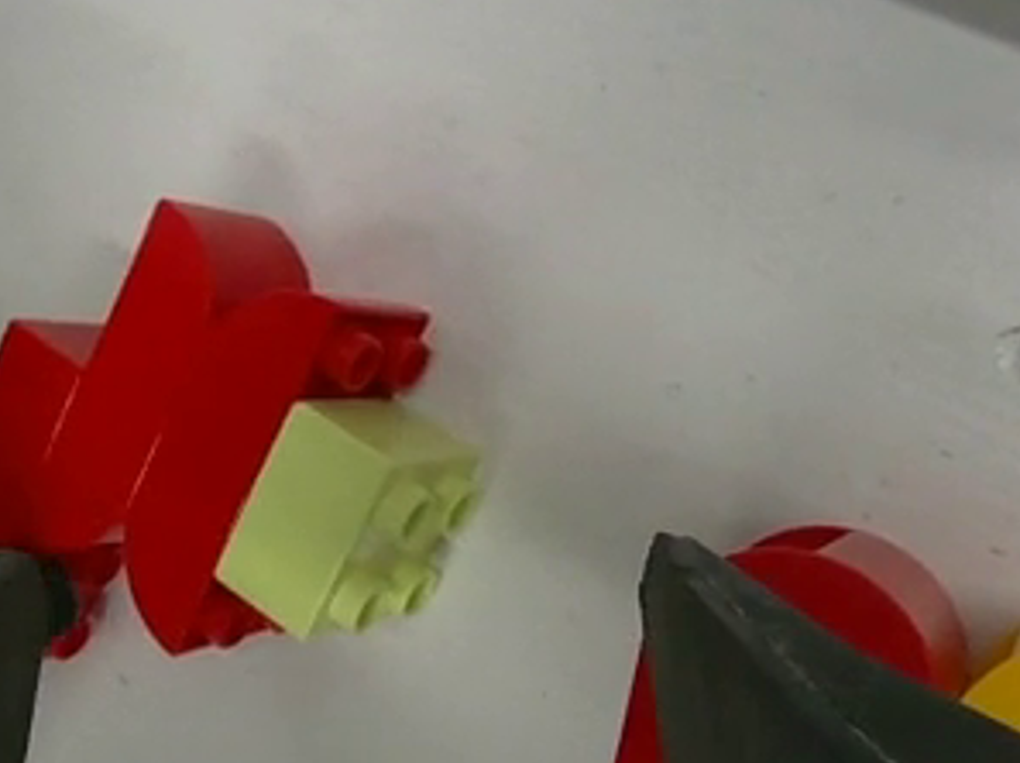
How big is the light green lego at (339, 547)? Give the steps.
Real span ≈ 3.9 cm
Edge pixels: (296, 635), (408, 411)
Span in the image = √((408 − 296)² + (635 − 411)²) = 250 px
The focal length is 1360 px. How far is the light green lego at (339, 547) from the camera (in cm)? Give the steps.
Distance = focal length × real span ÷ span in the image = 1360 × 3.9 ÷ 250 = 21.2 cm
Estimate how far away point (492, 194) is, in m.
0.222
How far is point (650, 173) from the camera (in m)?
0.209
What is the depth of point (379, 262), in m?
0.232
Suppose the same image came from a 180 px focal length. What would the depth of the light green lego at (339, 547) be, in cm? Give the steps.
Distance = focal length × real span ÷ span in the image = 180 × 3.9 ÷ 250 = 2.8 cm
